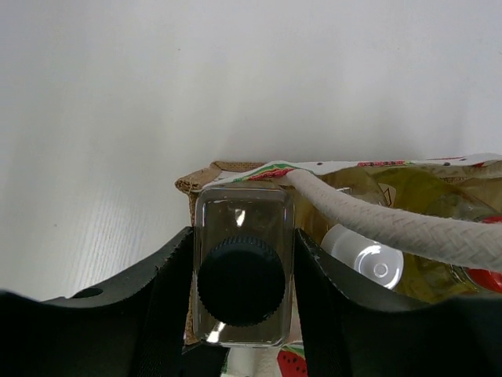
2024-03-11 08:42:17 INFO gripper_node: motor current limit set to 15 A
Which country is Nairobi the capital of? Nairobi is the capital of Kenya.
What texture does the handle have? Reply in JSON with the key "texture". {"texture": "woven"}
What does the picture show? A black gripper is around a clear, squarish bottle with a black cap, at the end of an open container with a rope handle and other bottles inside, against a pale surface.
I'm aiming for the red cap located at [482, 279]: left or right from here? Right.
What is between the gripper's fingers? A clear bottle with a black cap
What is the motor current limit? The motor current limit is 15 A.
